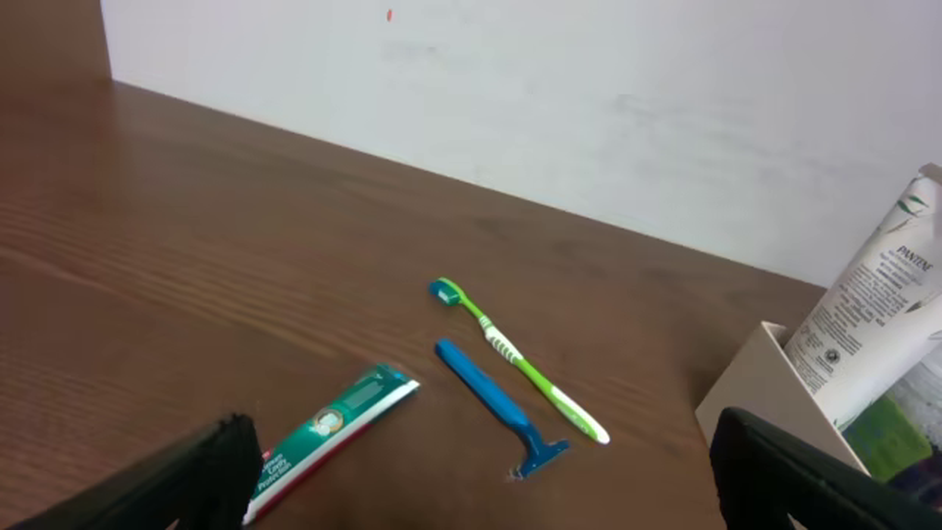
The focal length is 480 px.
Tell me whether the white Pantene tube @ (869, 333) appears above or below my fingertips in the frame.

above

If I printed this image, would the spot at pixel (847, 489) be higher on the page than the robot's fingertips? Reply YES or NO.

NO

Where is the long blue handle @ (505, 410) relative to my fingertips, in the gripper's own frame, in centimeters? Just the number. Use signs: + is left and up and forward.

-1.9, -13.9, 15.8

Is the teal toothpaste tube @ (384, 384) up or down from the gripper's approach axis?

down

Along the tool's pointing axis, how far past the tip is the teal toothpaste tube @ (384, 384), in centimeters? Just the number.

16.4

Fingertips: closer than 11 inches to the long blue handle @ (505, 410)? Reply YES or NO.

YES

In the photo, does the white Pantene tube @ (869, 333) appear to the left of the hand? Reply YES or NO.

NO

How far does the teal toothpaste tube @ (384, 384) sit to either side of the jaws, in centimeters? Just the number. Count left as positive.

5.6

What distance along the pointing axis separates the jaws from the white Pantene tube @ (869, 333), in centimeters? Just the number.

13.9

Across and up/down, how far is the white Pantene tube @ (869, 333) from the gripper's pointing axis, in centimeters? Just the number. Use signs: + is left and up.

-20.9, -7.0

